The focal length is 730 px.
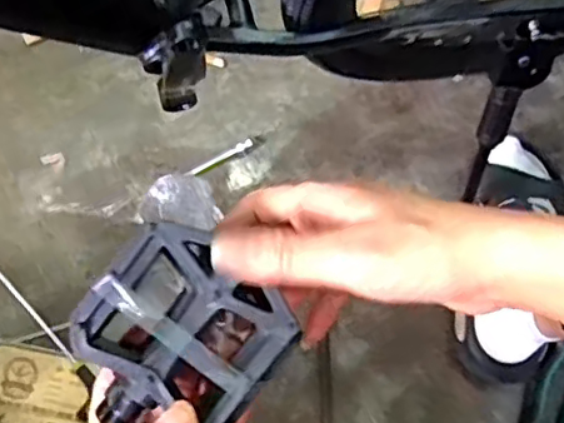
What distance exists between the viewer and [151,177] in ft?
2.765

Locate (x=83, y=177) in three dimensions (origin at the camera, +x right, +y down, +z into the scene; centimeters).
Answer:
(-23.3, -4.0, 83.7)

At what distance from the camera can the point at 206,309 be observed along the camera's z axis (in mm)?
352

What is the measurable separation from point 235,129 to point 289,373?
0.295 meters

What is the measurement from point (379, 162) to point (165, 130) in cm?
25.5

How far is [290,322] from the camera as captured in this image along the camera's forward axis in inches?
13.72

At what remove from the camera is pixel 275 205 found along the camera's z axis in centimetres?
37.8

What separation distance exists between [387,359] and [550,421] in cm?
18.6

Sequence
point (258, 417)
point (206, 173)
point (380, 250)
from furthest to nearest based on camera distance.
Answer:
point (206, 173) > point (258, 417) > point (380, 250)

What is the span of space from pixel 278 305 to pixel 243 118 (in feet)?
1.802

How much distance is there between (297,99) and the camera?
0.890m

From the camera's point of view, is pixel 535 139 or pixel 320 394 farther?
pixel 535 139

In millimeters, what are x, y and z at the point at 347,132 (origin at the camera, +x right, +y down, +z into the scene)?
(76, -94, 882)

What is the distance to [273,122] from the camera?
0.879m

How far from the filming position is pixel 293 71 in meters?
0.898

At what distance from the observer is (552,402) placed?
0.803m

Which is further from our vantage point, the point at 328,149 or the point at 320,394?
the point at 328,149

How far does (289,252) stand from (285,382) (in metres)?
0.485

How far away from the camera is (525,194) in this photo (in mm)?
816

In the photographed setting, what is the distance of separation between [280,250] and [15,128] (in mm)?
608

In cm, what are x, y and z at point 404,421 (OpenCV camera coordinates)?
(13.3, 22.8, 78.9)

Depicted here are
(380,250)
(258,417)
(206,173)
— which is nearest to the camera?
(380,250)

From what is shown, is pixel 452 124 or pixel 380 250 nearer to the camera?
pixel 380 250
